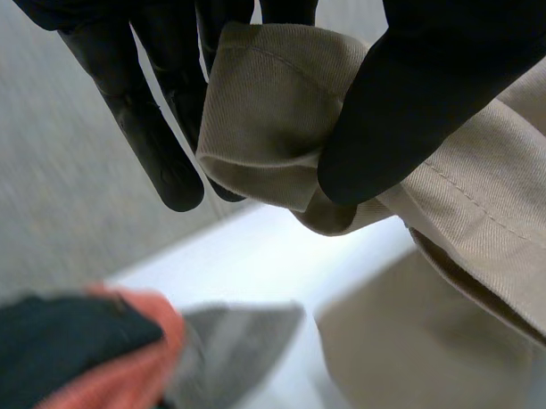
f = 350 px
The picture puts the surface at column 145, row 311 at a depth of 41.8 centimeters.
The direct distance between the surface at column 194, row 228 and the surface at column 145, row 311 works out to 33.6 centimeters.
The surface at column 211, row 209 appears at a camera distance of 75.6 centimeters.
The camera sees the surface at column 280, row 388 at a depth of 32.7 centimeters.
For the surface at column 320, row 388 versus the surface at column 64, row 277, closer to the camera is the surface at column 320, row 388.
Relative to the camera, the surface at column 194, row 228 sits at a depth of 74.5 centimeters.
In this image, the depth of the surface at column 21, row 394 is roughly 28.2 centimeters.
